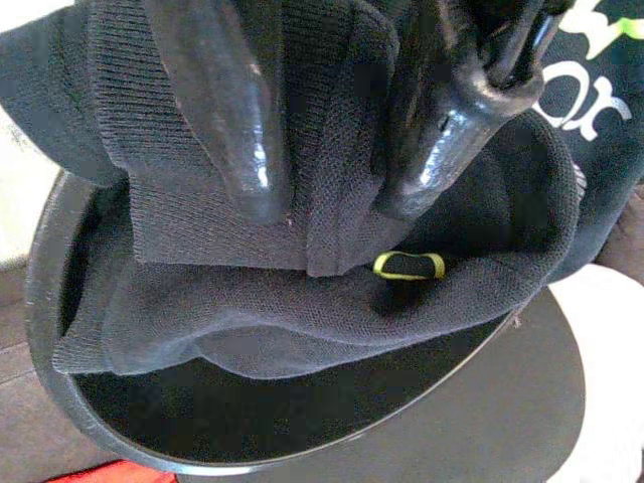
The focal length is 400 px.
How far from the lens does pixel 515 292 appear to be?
11.6 cm

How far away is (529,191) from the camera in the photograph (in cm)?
12.5

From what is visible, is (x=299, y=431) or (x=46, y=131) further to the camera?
(x=299, y=431)

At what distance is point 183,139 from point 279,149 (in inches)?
0.93

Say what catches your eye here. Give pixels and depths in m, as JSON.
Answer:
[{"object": "black knit garment", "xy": [302, 302], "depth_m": 0.115}]

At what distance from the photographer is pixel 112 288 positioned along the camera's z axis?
0.386 ft

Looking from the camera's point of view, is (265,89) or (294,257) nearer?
(265,89)

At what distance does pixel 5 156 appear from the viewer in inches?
24.59

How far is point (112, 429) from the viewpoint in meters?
0.180

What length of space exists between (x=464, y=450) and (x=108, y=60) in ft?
1.098

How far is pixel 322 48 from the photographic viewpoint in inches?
3.07

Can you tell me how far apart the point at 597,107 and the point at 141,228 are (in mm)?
165

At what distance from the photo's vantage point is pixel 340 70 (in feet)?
0.259

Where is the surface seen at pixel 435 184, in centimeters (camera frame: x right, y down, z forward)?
(2.1, -1.1, 7.3)

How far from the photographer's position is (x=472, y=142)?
0.211 feet

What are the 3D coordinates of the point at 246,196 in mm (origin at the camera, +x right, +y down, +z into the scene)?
(-15, -9, 76)

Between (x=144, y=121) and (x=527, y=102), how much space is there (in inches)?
2.70

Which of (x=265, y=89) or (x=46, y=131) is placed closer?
(x=265, y=89)
